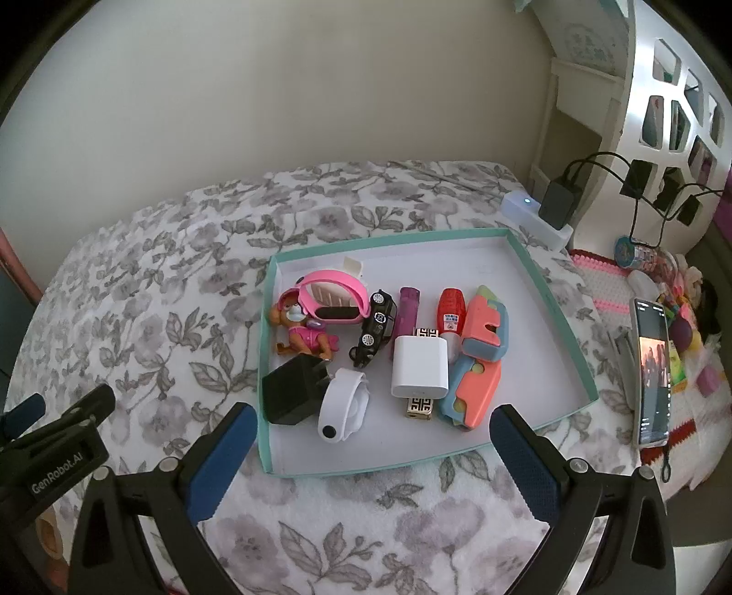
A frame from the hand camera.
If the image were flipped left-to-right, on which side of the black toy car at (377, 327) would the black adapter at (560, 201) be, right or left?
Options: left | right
left

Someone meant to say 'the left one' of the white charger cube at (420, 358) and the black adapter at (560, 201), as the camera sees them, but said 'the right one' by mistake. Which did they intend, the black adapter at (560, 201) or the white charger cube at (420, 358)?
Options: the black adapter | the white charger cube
the white charger cube

